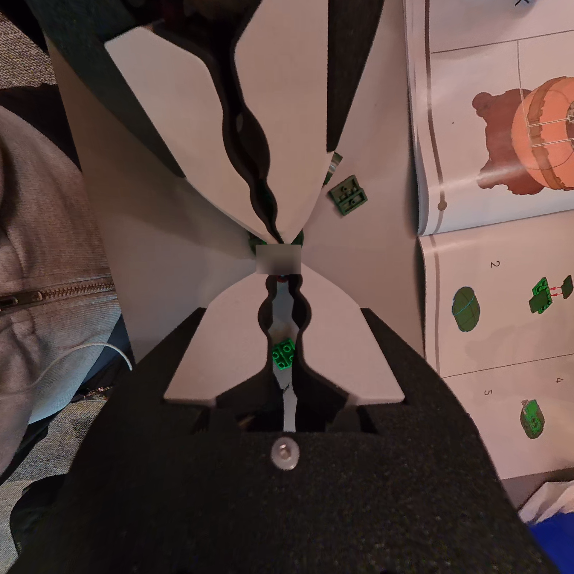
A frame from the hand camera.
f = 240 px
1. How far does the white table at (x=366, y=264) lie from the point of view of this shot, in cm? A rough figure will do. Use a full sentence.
The white table at (x=366, y=264) sits 15 centimetres from the camera.
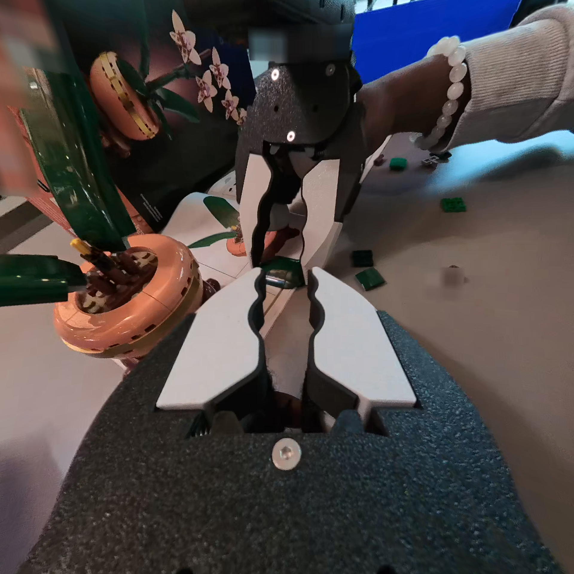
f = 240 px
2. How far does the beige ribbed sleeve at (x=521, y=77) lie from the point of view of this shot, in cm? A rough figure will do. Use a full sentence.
The beige ribbed sleeve at (x=521, y=77) sits 18 centimetres from the camera.
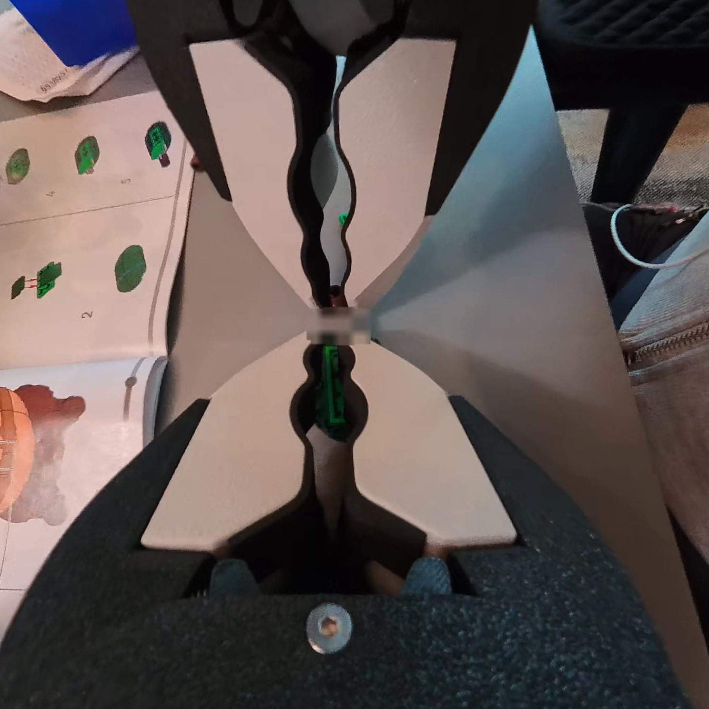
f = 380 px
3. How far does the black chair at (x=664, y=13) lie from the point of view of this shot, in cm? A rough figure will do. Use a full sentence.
The black chair at (x=664, y=13) sits 28 centimetres from the camera.
